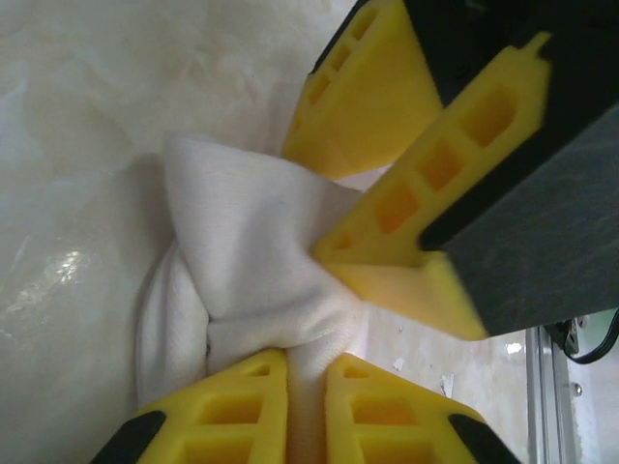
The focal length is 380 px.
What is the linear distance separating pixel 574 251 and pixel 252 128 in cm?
11.1

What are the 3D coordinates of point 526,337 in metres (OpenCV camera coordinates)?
(0.168, 0.077, 0.284)

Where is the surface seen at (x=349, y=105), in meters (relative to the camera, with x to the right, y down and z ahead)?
(0.015, -0.041, 0.119)

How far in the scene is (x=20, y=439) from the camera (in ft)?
0.250

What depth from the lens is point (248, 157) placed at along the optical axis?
0.088m

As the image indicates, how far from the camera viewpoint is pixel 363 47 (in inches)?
4.33

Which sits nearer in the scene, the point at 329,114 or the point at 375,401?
the point at 375,401

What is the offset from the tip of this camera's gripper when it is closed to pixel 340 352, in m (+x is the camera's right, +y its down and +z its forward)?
(0.008, -0.008, -0.009)

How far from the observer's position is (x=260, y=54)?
158 mm

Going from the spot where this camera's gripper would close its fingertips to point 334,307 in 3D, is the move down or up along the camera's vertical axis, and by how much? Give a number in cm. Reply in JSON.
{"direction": "up", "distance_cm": 1.8}

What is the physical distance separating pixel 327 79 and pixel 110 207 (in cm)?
7.7

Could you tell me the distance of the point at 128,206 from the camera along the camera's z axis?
103 millimetres

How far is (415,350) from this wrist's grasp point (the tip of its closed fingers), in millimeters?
103

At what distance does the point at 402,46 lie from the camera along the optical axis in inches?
4.32

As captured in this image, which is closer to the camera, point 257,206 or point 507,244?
point 507,244

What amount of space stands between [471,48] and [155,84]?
0.097 meters

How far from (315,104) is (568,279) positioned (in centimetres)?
8.6

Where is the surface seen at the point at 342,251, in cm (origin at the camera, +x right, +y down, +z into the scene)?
(0.9, 0.4, 8.3)

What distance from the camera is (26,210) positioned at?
3.41 inches

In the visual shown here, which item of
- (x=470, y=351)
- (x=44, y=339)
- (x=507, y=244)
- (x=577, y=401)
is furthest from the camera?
(x=577, y=401)

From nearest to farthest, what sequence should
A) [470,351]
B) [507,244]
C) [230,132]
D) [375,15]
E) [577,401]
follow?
1. [507,244]
2. [375,15]
3. [230,132]
4. [470,351]
5. [577,401]

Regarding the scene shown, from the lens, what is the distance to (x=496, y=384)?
23.0 centimetres

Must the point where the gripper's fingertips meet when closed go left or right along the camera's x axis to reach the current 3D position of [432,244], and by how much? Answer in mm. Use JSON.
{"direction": "right", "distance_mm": 20}

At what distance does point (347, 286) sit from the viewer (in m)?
0.088

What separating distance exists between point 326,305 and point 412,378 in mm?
112

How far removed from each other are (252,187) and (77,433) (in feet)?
0.219
